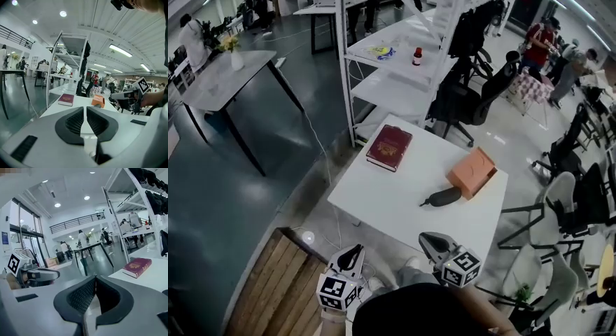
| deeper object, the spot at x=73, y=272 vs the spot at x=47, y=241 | the spot at x=47, y=241 |
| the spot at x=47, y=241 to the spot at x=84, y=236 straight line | 3.70 m |
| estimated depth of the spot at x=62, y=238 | 5.42 m |
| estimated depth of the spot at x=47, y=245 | 5.39 m |
